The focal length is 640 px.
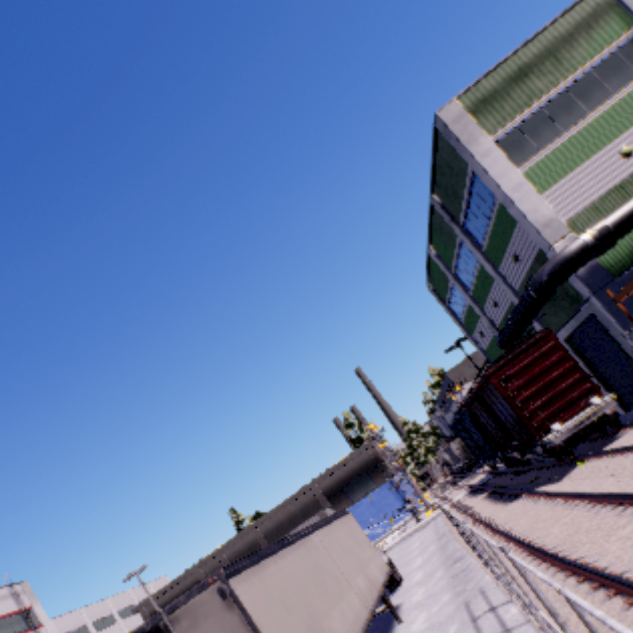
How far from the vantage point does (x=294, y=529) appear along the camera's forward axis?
74816 millimetres

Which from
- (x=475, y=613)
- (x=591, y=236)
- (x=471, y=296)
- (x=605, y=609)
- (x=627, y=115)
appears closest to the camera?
(x=605, y=609)

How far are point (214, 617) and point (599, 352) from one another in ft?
86.5

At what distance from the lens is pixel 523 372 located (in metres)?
26.5

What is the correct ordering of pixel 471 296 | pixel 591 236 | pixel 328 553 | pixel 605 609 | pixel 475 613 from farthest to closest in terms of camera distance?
pixel 471 296 → pixel 591 236 → pixel 328 553 → pixel 475 613 → pixel 605 609

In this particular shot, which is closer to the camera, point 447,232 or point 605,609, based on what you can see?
point 605,609

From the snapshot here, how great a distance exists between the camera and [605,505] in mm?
15022

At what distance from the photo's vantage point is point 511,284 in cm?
3529

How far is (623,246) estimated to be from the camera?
89.4 feet

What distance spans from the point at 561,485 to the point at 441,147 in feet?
54.5

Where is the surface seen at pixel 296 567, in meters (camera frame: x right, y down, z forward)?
(-0.44, 5.36, 12.91)

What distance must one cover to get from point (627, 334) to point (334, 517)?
45.5 ft

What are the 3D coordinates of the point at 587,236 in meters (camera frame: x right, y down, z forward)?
(10.01, -2.66, 26.14)

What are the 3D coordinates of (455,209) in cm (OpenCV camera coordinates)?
(700, -510, 3592)

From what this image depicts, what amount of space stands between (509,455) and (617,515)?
908 inches

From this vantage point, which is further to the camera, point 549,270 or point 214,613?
point 549,270

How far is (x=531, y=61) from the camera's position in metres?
29.8

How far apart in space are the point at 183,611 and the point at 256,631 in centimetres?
121

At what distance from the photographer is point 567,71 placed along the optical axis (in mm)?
29414

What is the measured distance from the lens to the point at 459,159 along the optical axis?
1224 inches

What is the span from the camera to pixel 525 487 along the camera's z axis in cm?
2917

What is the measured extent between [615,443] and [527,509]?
442 centimetres

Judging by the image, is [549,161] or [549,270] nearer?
[549,270]
